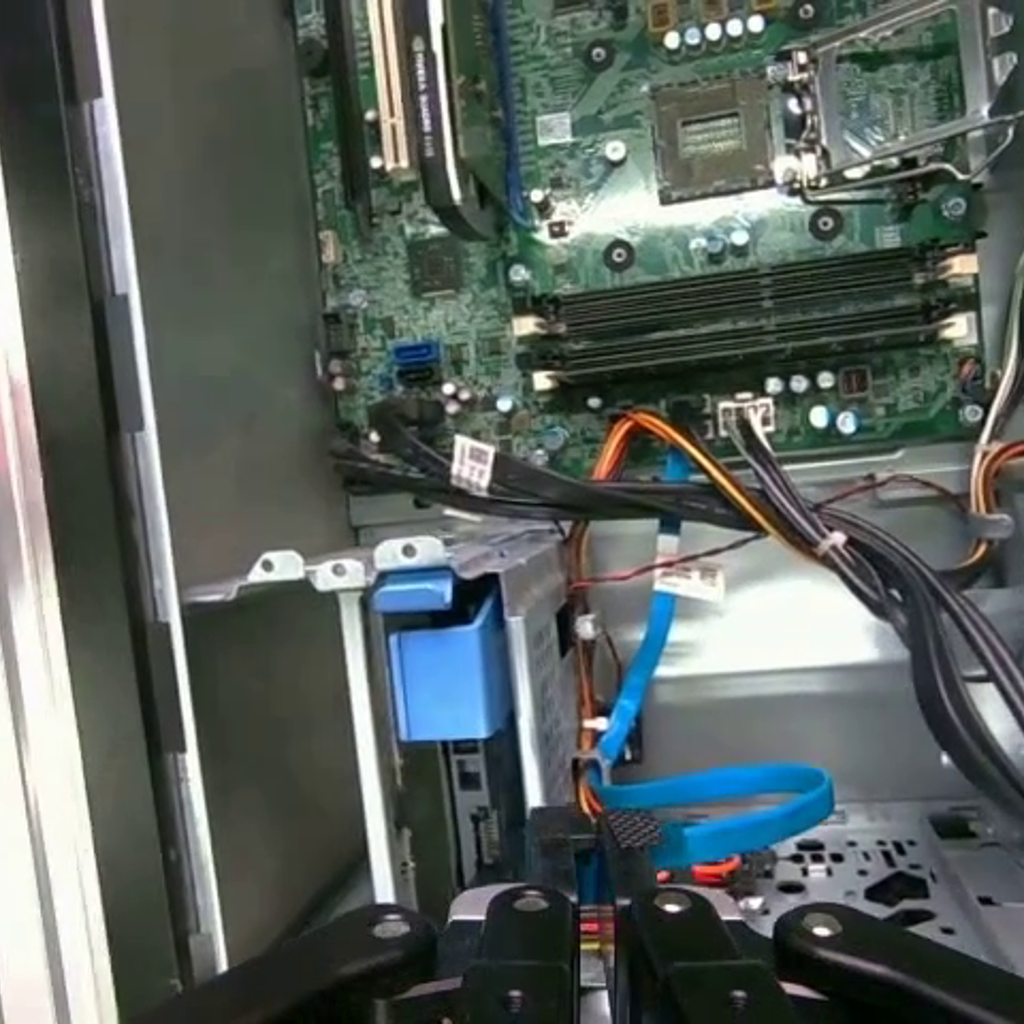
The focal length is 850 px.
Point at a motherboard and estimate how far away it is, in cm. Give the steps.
Location: (577, 222)
Opposite edges: (321, 236), (978, 236)
Size in pixels = 978 − 321 = 657 px
Real size ≈ 24.5 cm
Depth = focal length × real size / size in pixels = 850 × 24.5 / 657 = 31.7 cm
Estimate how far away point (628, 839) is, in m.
0.151
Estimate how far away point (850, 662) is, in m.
0.331
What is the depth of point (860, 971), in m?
0.102
